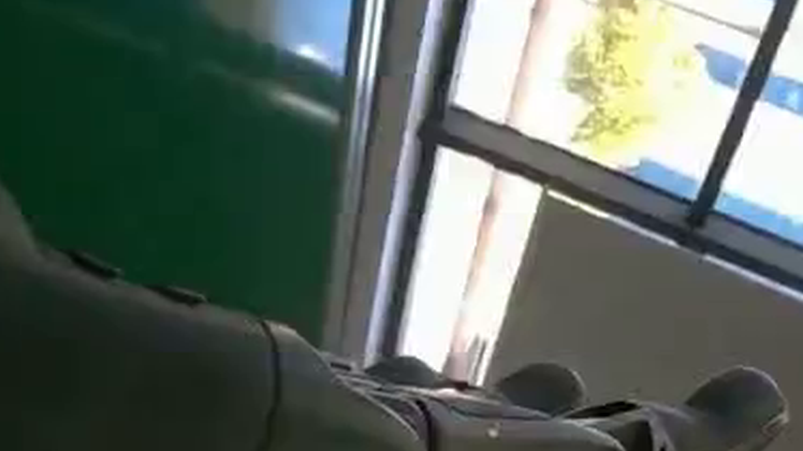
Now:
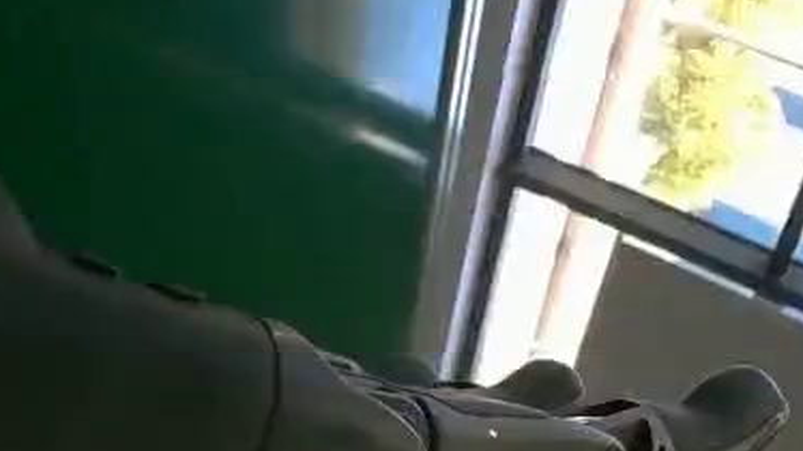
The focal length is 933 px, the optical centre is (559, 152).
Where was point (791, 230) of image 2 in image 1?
[711, 183]
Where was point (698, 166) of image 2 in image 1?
[624, 124]
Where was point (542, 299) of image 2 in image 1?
[470, 257]
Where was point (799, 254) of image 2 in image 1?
[721, 205]
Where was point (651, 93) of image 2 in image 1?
[576, 52]
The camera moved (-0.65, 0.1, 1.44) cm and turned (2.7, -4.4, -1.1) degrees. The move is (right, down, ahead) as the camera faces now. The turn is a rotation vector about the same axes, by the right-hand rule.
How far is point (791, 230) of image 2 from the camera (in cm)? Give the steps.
Same point in image 1: (711, 183)
Lens distortion: small
Without the rotation = (711, 183) rotated by (-2.7, 4.4, 1.1) degrees = (785, 232)
Parallax in x = 785 − 791 = -6 px, too small to triangulate
Estimated depth ≈ 316.1 cm
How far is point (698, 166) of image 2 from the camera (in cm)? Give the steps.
Same point in image 1: (624, 124)
Lens distortion: small
Without the rotation = (624, 124) rotated by (-2.7, 4.4, 1.1) degrees = (697, 170)
Parallax in y = 170 − 166 = 4 px, too small to triangulate
Estimated depth ≈ 325.0 cm
